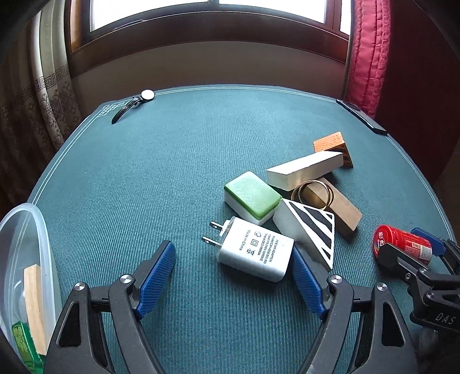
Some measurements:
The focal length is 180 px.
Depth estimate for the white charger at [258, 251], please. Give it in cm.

10 centimetres.

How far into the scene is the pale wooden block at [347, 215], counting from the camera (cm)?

13 centimetres.

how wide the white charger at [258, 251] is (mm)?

30 millimetres.

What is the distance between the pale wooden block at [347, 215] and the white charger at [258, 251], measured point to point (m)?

0.09 metres.

